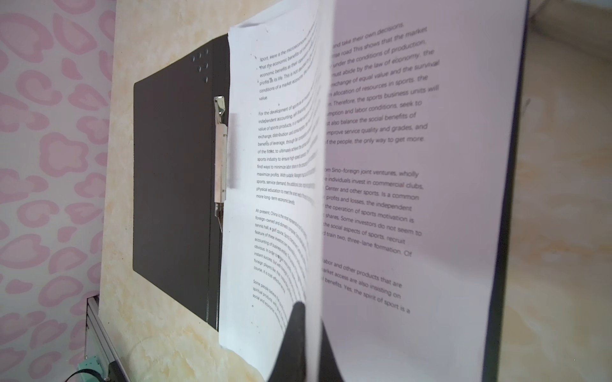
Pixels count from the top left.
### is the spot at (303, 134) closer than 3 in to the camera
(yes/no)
No.

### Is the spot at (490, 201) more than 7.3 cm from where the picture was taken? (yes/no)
Yes.

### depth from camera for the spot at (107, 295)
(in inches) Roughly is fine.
19 in.

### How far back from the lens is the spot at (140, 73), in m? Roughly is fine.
0.36 m.

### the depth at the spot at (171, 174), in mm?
300 mm.

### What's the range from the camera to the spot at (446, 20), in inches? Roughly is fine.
5 in.

